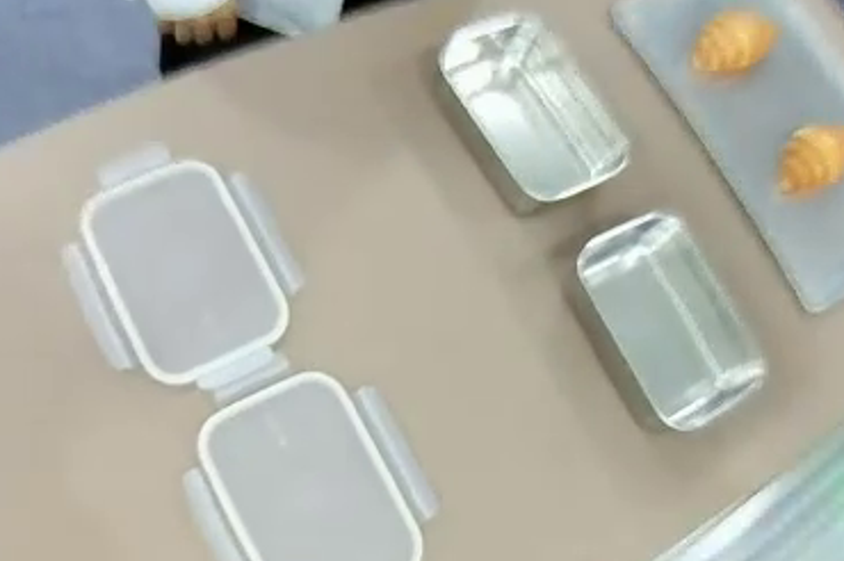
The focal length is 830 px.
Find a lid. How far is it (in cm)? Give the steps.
Position in the image: (309, 498)
Opposite edges: (236, 536), (382, 459)
Span in the image = sqrt((382 - 236)**2 + (536 - 459)**2) = 165 px
True span ~ 13.3 cm
Distance = focal length * true span / span in the image = 830 * 13.3 / 165 = 66.9 cm
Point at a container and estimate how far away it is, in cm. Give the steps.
Position in the image: (532, 122)
Opposite edges: (468, 26), (581, 192)
Span in the image = sqrt((581 - 468)**2 + (192 - 26)**2) = 201 px
True span ~ 19.5 cm
Distance = focal length * true span / span in the image = 830 * 19.5 / 201 = 80.5 cm
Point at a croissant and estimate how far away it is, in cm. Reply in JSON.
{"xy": [735, 42], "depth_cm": 82.0}
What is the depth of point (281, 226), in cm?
71.4
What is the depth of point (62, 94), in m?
1.677
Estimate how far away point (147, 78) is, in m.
1.718
